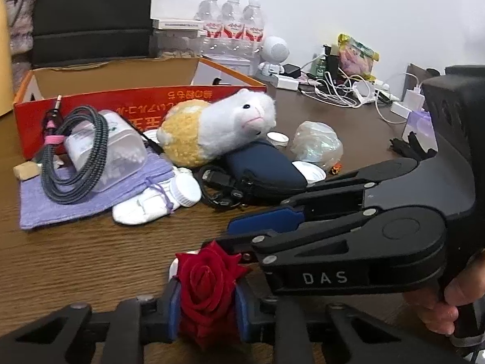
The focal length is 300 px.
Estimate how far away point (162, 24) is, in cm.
51.7
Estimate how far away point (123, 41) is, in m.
0.556
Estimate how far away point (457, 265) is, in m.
0.115
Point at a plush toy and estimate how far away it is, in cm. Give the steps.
Pixel: (197, 131)
Endpoints: (163, 147), (270, 97)
Size in pixels = √((270 - 163)² + (147 - 97)²) = 118 px
True size ≈ 11.6 cm
Distance from the camera = focal length × true size / size in pixels = 300 × 11.6 / 118 = 29.5 cm
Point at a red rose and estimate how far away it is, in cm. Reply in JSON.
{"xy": [208, 275], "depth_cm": 14.4}
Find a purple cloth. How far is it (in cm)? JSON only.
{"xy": [40, 211], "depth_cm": 23.4}
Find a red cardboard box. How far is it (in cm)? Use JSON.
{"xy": [140, 89], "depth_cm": 32.7}
